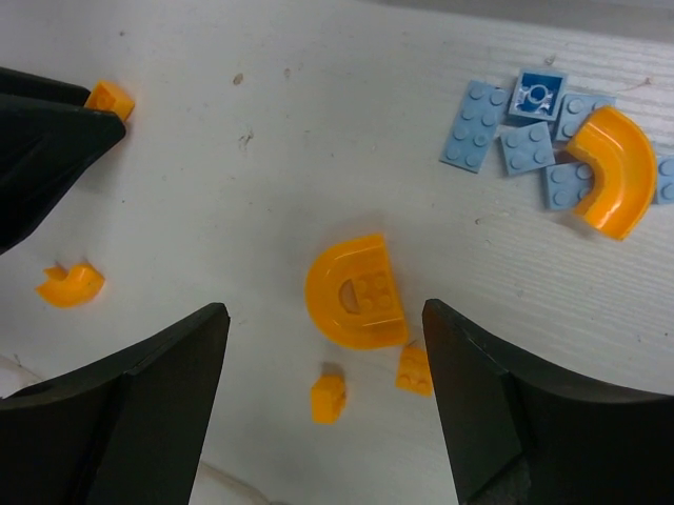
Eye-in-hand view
- From the tiny orange cube seen at column 329, row 391, which vertical direction in the image leads to the curved orange plastic quarter-arch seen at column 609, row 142? Say up or down.
= up
- Does a forward translation of 0.01 m carry the gripper's fingertips past the point level with the curved orange plastic quarter-arch? Yes or no?
= No.
- In the picture, is the tiny orange cube seen at column 329, row 391 further left or further right than the curved orange plastic quarter-arch?
= left
